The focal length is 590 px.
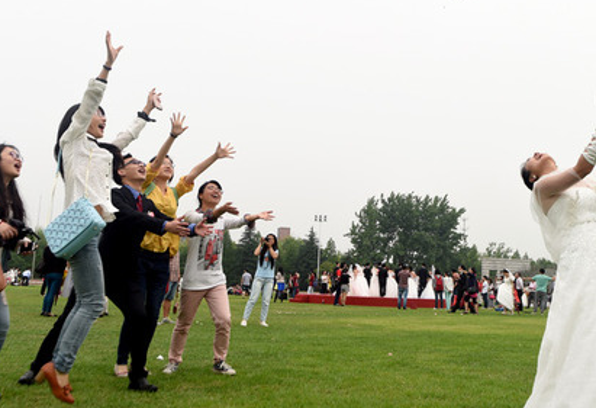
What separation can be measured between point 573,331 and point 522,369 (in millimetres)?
3435

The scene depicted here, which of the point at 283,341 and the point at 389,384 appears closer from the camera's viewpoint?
the point at 389,384

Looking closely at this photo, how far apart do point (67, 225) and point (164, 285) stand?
1.72 m

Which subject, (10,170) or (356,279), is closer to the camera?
(10,170)

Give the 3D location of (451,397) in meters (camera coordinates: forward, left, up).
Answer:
(5.40, -1.42, -1.78)

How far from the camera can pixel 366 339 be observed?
10828mm

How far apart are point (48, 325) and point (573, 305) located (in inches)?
409

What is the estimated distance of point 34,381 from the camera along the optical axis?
5.79 m

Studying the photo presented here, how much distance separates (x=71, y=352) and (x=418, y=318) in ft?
49.6

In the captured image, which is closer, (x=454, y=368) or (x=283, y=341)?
(x=454, y=368)

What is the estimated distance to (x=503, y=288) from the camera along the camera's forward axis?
2662cm

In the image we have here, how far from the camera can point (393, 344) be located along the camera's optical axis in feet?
32.5

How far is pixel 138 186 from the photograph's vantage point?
244 inches

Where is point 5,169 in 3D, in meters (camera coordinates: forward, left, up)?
(5.04, 2.41, 0.29)

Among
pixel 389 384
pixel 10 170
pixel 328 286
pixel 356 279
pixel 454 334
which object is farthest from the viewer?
pixel 328 286

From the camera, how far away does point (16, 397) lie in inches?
203

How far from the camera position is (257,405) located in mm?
4928

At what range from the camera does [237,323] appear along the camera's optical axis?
1416cm

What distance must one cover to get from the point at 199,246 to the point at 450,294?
2780 cm

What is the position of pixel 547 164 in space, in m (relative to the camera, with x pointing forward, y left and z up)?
(4.82, -2.09, 0.33)

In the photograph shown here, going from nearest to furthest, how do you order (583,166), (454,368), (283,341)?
1. (583,166)
2. (454,368)
3. (283,341)

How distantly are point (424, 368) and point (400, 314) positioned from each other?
47.8 feet

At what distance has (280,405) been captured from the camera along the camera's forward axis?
4.92m
